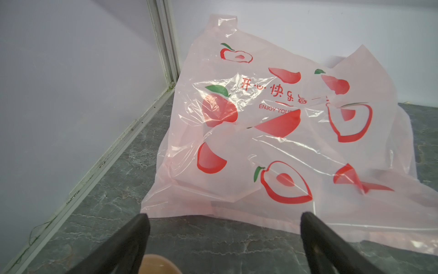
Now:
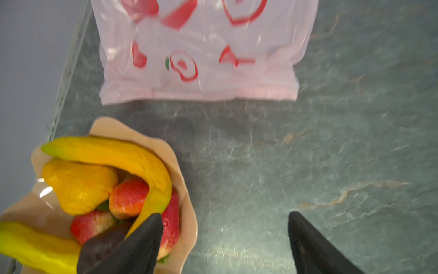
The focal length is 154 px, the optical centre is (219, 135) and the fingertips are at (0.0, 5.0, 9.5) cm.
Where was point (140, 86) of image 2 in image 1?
[199, 196]
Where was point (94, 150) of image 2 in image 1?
out of view
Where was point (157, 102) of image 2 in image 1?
[216, 224]
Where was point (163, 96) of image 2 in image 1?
[232, 217]
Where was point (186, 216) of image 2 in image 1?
out of view
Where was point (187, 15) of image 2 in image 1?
[292, 125]
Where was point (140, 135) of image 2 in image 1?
out of view
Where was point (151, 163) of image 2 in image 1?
out of view
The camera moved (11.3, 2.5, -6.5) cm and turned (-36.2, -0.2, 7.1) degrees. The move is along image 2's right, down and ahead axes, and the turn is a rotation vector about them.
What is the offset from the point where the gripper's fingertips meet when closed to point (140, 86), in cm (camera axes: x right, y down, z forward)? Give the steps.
Same point in image 1: (199, 196)
Lens distortion: small
Without the rotation = (199, 196) rotated by (36.2, 0.2, -7.1) degrees = (202, 97)
Shift in x = 202 - 140 = 62 px
Pixels from centre = 202 - 219 = -17 px
Depth = (focal length × move right - pixels from centre × move ahead) / shift = (154 × 11.3 - (-17) × (-6.5)) / 62 = (1740.2 - 110.5) / 62 = 1629.7 / 62 = 26.3 cm
Right of the camera ≈ -13.7 cm
Down from the camera ≈ -7.8 cm
From the fingertips = (right, down, depth) - fingertips = (-13.7, -7.8, 26.3) - (0.0, 5.0, 9.5) = (-13.7, -12.8, 16.8) cm
Would the fingertips close on that exact spot? no
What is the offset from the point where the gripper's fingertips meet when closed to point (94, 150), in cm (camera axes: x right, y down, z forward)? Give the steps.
Same point in image 1: out of view, so can't triangulate
Estimated depth ≈ 20.4 cm
Right of the camera ≈ -16.8 cm
Down from the camera ≈ 2.0 cm
From the fingertips = (right, down, depth) - fingertips = (-16.8, 2.0, 20.4) - (0.0, 5.0, 9.5) = (-16.8, -3.0, 10.9) cm
Would the fingertips close on that exact spot? no
